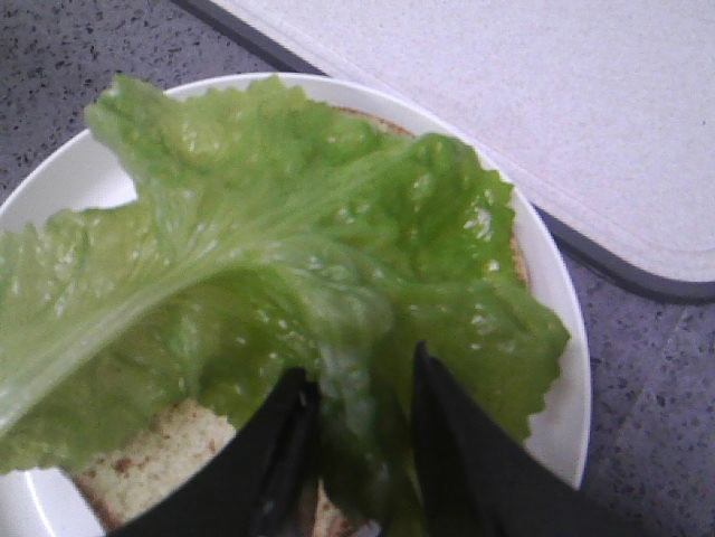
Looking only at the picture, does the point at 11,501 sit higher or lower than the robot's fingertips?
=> lower
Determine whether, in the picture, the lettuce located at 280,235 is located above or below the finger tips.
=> above
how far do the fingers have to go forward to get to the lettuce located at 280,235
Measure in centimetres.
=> 1.2
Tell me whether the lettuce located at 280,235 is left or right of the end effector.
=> left
